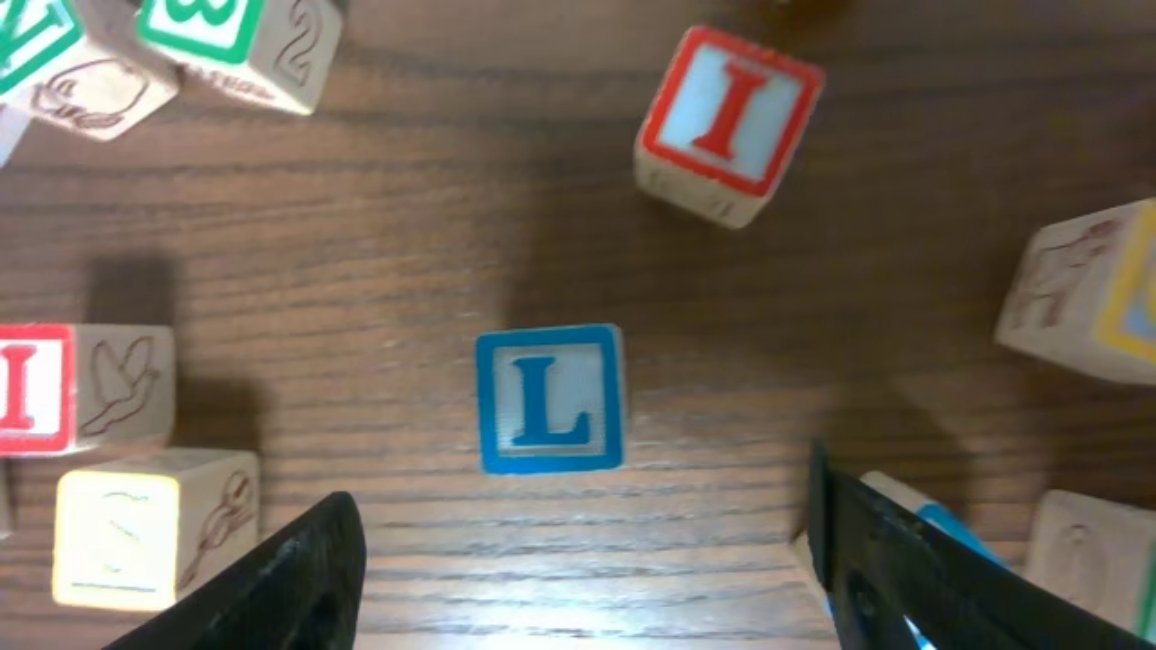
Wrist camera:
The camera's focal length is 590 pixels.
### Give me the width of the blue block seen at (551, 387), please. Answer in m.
0.030

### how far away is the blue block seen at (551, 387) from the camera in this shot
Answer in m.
0.121

